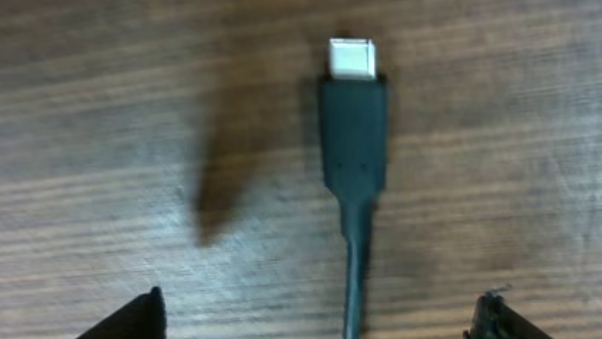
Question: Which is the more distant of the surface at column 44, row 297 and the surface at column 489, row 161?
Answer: The surface at column 44, row 297

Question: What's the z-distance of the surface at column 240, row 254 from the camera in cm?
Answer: 10.7 centimeters

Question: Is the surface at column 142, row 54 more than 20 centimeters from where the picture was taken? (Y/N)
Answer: N

